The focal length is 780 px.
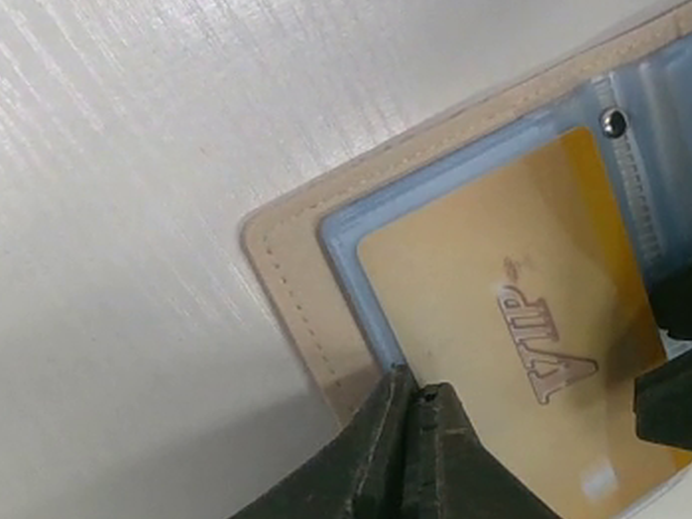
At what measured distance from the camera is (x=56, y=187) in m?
0.133

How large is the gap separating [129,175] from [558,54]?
0.087 m

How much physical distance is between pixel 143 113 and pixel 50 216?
0.023 m

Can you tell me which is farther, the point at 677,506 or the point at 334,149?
the point at 677,506

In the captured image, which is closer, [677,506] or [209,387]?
[209,387]

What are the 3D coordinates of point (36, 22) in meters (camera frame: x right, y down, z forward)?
(-0.047, -0.036, 0.128)

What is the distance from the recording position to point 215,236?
14.2 centimetres

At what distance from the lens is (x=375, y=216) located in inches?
5.85

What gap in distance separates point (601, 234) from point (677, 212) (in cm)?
2.3

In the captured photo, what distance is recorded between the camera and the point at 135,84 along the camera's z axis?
0.134 m

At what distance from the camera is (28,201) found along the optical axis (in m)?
0.132

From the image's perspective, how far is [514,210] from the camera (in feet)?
0.512

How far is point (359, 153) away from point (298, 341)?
3.7 centimetres

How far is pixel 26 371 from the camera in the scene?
0.446 feet

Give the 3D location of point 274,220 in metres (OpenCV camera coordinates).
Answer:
(-0.012, -0.007, 0.144)

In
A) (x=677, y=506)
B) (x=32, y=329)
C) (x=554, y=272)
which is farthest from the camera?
(x=677, y=506)

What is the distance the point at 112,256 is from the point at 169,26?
0.039m

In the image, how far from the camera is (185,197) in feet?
0.457

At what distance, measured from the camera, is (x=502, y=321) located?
160 millimetres

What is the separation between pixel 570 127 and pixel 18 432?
0.118 meters

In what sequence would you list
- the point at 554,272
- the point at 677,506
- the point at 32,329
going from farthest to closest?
the point at 677,506, the point at 554,272, the point at 32,329

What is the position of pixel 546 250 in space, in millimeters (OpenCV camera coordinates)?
(42, -2, 158)
